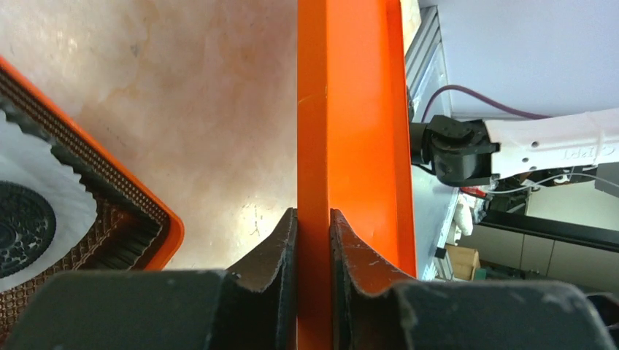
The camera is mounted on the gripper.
As far as I can tell, the surface at x=185, y=63 is 220mm from the camera.
Seen from the camera, the surface at x=346, y=114 lies at a depth of 190mm.
Comparing how far the surface at x=164, y=179 and the surface at x=468, y=63 are from the camera, the nearer is the surface at x=164, y=179.
